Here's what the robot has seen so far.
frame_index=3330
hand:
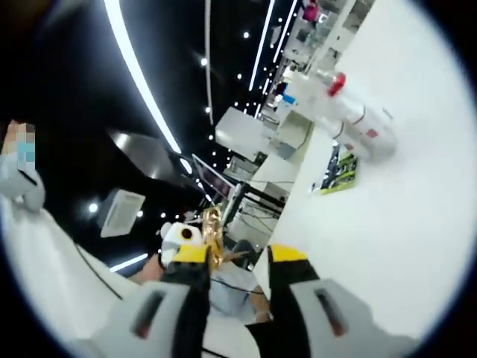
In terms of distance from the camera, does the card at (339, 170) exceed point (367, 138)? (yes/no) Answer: yes
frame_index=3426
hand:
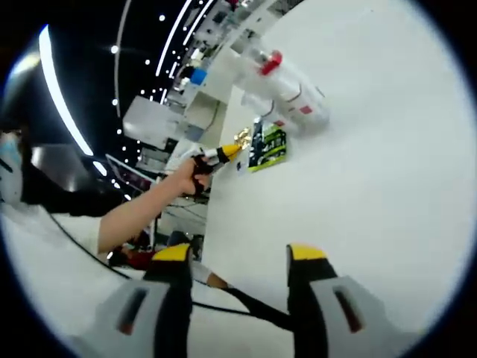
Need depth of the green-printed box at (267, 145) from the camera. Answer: 0.34 m
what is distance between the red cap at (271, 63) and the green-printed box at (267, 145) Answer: 0.19 m
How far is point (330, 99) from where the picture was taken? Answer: 0.22 m
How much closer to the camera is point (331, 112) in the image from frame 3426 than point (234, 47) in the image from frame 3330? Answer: 2.86 m
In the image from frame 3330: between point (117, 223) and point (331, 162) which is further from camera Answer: point (117, 223)
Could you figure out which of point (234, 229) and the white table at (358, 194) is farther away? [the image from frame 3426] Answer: point (234, 229)
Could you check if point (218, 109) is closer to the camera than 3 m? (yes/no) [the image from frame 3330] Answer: no
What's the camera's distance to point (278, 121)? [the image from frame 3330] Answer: 3.65 m
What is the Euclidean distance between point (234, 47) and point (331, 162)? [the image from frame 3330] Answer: 4.37 m
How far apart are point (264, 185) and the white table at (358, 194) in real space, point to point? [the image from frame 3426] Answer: 0.19 m
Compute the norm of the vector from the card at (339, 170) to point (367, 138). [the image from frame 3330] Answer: 0.13 m
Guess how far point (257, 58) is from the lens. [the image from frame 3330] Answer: 4.29 m
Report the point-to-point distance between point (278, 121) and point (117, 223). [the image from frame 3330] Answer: 4.22 m
